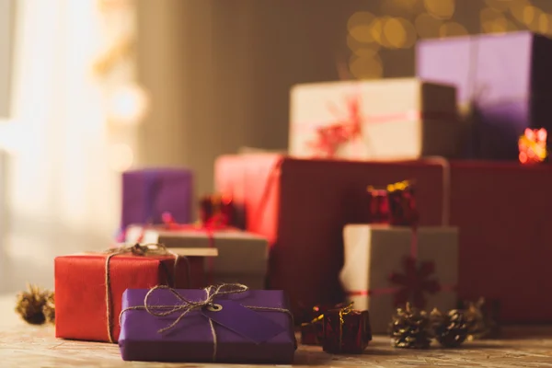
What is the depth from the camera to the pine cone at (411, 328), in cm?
223.2
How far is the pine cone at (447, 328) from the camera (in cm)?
224.7
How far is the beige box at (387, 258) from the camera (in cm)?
230.4
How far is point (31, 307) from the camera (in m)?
2.314
